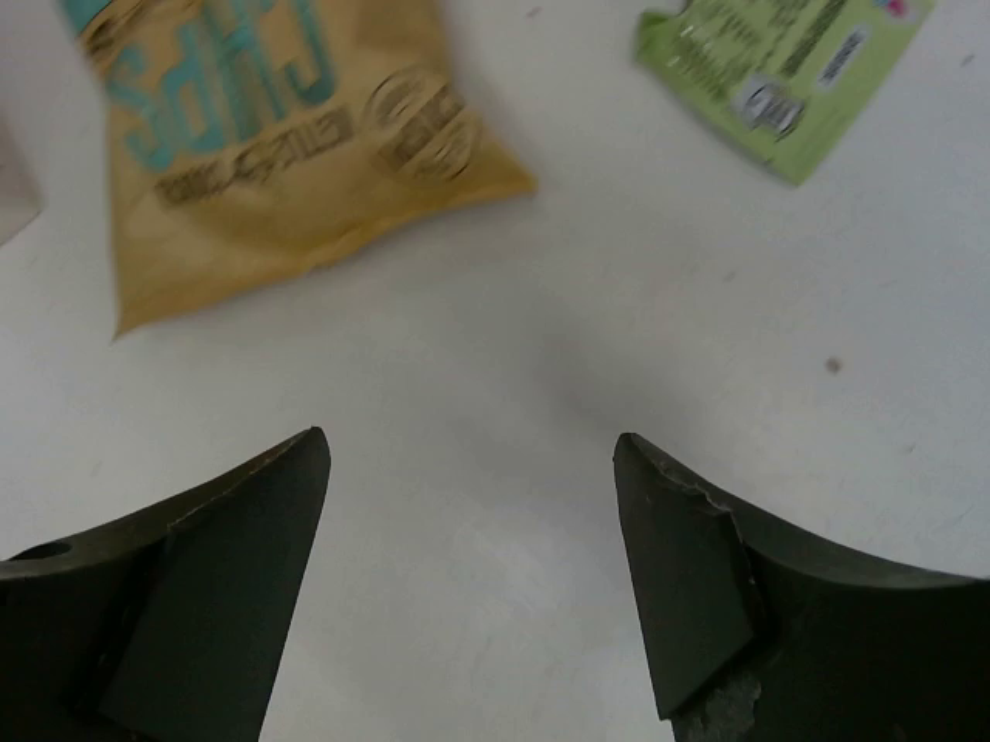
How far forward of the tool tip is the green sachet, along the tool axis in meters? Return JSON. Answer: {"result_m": 0.17}
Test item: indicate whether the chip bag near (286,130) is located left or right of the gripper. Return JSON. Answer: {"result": "left"}
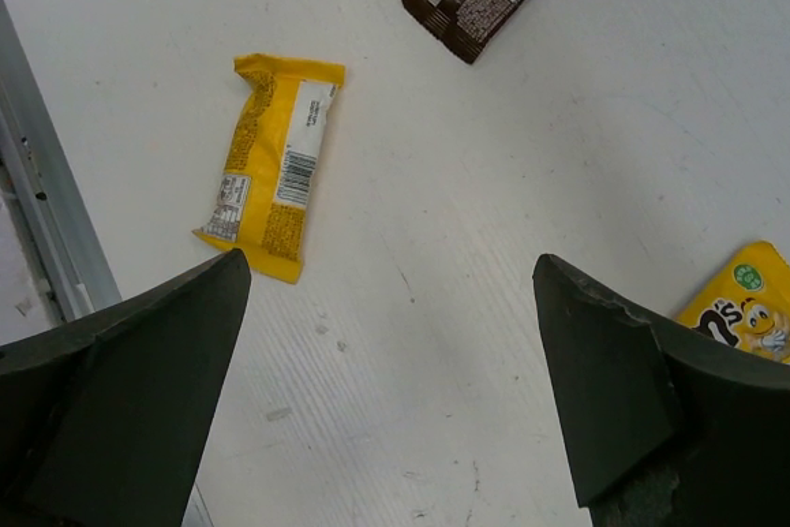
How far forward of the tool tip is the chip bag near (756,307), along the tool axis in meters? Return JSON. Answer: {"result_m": 0.06}
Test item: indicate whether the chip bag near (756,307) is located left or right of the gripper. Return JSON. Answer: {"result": "right"}
